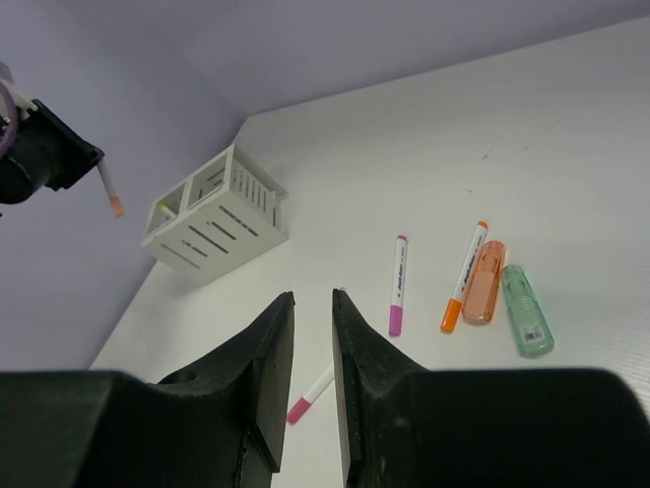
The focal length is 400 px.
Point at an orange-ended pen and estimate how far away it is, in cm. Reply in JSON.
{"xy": [454, 305], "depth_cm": 38.2}
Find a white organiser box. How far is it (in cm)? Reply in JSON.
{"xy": [224, 205], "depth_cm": 55.8}
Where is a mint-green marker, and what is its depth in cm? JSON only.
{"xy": [531, 330], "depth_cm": 32.2}
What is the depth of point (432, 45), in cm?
62.0
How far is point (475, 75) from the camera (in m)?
0.562
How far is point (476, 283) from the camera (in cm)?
37.4
